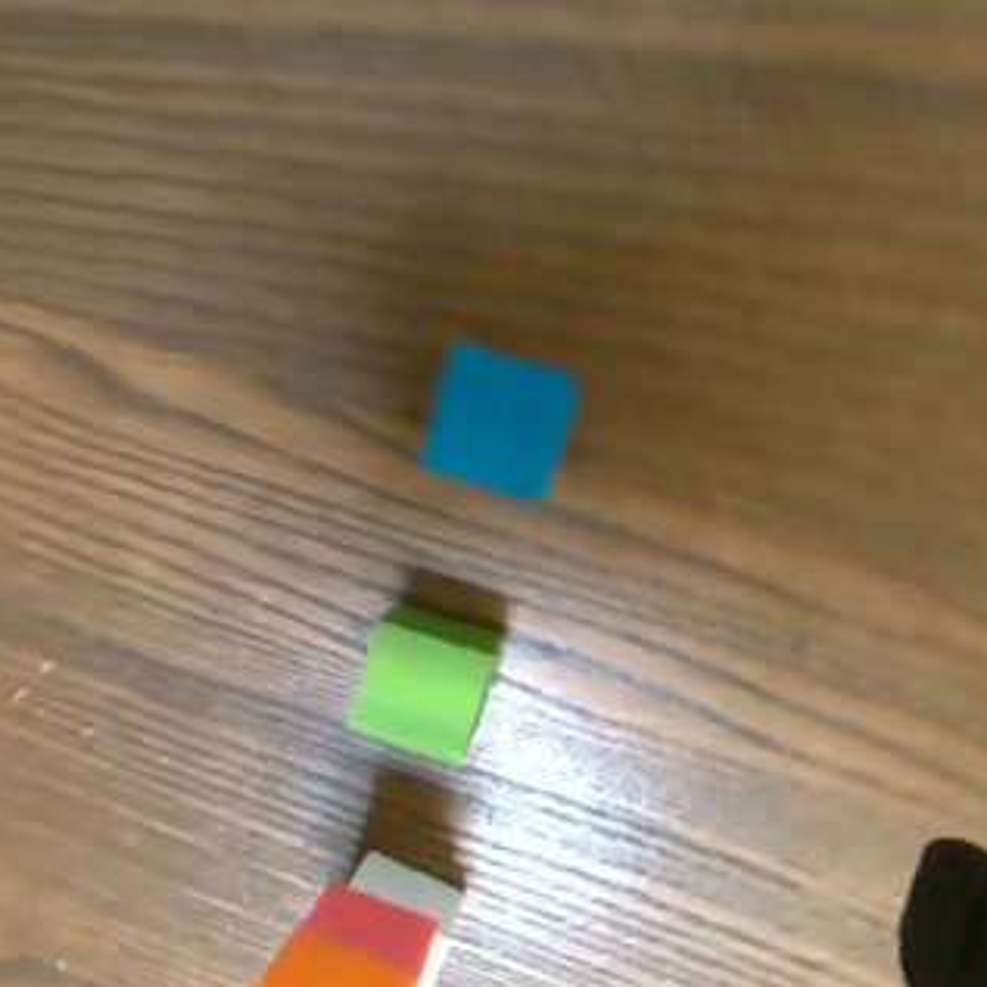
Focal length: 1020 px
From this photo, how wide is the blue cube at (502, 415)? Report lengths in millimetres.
It measures about 26 mm.
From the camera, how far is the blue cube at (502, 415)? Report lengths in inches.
It's roughly 8 in from the lens.
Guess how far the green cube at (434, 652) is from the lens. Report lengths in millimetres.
That's 214 mm.
